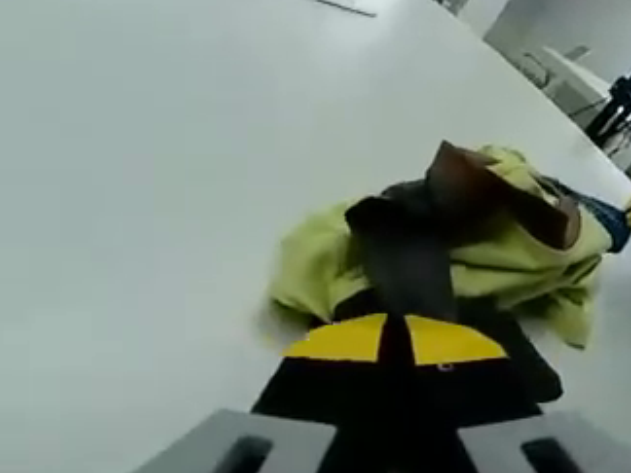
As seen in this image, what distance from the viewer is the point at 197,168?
0.657 ft

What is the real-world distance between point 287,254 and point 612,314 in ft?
0.918

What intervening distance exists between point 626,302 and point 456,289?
0.814ft

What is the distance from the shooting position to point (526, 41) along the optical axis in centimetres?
412.0

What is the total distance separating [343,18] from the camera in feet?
1.490

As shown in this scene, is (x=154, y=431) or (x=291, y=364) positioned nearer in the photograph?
(x=291, y=364)

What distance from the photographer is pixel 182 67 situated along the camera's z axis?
24.6 cm

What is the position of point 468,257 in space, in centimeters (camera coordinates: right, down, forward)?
(7.3, 1.2, 18.9)

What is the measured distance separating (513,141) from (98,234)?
1.439ft

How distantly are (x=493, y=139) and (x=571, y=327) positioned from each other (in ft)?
0.816

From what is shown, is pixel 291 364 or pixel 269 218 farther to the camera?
pixel 269 218

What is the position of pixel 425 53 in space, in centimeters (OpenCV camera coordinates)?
(14.7, -24.8, 50.6)

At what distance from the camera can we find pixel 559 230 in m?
0.187

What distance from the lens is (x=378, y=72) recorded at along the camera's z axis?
0.385 meters

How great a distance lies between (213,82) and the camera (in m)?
0.251

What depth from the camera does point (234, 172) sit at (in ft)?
0.691

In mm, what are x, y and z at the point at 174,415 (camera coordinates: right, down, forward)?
(-49, 62, 125)

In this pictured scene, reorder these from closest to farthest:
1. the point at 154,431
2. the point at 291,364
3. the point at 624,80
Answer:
the point at 291,364 < the point at 154,431 < the point at 624,80

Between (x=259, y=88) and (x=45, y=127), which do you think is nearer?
(x=45, y=127)

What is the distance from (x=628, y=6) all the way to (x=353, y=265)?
5.212 meters

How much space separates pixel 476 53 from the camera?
0.673 m

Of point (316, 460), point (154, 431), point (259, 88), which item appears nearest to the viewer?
point (316, 460)

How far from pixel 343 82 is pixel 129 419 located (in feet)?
0.995
